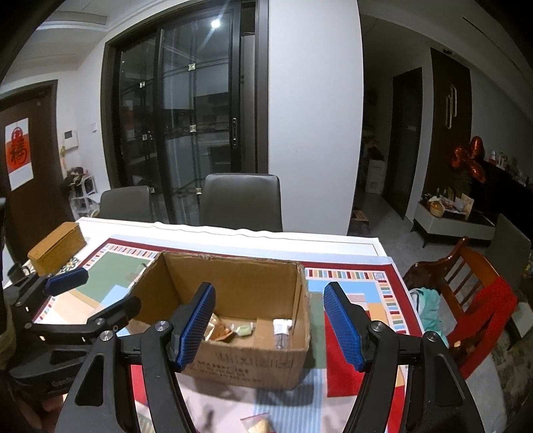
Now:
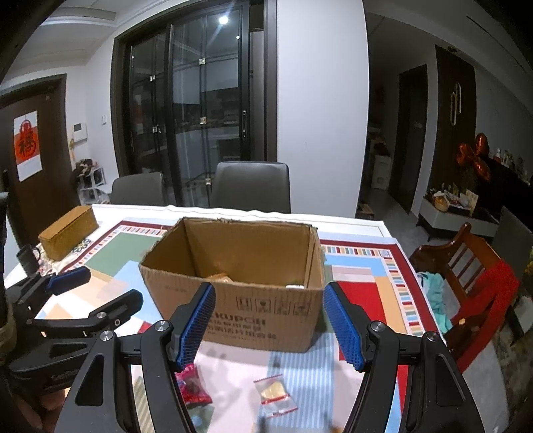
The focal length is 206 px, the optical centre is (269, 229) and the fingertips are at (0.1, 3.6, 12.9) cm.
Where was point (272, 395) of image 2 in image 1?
[259, 431]
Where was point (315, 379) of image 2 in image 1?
[303, 416]
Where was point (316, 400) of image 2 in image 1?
out of view
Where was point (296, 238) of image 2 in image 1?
[282, 275]
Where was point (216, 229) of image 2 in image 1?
[197, 265]
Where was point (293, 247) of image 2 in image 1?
[280, 285]
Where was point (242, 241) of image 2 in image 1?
[225, 278]
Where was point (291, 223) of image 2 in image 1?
[277, 258]
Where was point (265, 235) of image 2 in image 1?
[249, 272]
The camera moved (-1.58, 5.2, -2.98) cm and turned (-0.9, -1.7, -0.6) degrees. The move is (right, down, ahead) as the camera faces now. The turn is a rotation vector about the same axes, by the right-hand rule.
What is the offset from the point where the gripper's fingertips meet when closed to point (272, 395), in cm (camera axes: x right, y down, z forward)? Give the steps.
Match in image 1: (259, 431)
Lens distortion: too large to triangulate
Estimated depth ≈ 21.1 cm
Right of the camera ≈ 0.4 cm
Down from the camera ≈ 22.4 cm
From the fingertips = (right, down, depth) - fingertips = (0.4, 22.4, 21.1) - (0.1, 3.6, 12.9) = (0.3, 18.8, 8.2) cm
Would closing now pinch that exact spot? no
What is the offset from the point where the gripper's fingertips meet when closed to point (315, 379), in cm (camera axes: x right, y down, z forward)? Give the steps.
Match in image 1: (303, 416)
Lens distortion: too large to triangulate
Estimated depth ≈ 23.6 cm
Right of the camera ≈ 6.8 cm
Down from the camera ≈ 22.0 cm
From the fingertips = (right, down, depth) - fingertips = (6.8, 22.0, 23.6) - (0.1, 3.6, 12.9) = (6.7, 18.4, 10.7) cm
Would closing now pinch that exact spot? no
